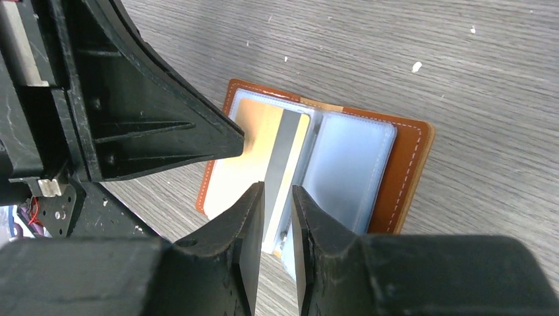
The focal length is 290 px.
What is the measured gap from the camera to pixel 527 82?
0.130 metres

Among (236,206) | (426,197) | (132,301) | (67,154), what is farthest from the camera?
(426,197)

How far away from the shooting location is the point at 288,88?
7.39 inches

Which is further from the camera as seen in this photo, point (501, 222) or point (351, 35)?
point (351, 35)

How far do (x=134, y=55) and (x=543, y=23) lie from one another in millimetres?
182

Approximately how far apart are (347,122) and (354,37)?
0.053 m

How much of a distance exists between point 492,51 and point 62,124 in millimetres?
199

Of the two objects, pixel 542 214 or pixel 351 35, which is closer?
pixel 542 214

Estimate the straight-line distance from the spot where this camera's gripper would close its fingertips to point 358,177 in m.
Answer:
0.046

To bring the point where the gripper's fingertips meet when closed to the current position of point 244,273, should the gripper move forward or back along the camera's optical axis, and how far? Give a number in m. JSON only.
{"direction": "back", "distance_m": 0.066}

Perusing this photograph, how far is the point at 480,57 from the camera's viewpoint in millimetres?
139

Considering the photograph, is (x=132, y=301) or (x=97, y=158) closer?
(x=132, y=301)

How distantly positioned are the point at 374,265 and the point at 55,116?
0.468 ft

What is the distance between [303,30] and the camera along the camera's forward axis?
18.3cm

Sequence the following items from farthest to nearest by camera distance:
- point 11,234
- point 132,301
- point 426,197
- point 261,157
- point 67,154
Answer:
point 11,234 → point 261,157 → point 426,197 → point 67,154 → point 132,301

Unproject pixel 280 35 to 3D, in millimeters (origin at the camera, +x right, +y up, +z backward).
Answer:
(-1, 83, -191)

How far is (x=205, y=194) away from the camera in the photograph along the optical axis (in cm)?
21.2

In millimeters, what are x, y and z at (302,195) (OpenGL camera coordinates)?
(9, -16, -123)

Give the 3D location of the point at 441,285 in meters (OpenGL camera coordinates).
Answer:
(0.017, -0.014, -0.030)

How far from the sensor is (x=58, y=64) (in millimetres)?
108

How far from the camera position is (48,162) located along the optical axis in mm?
120

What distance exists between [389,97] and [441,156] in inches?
1.66

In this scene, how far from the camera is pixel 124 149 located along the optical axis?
0.147 meters

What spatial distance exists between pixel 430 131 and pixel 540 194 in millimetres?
54

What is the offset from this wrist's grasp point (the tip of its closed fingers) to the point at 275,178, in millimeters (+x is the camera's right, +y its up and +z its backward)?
(0, 5, -29)

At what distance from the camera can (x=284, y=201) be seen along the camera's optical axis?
175 millimetres

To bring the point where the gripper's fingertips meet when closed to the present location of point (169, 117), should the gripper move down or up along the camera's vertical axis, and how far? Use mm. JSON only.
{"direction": "up", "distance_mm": 38}
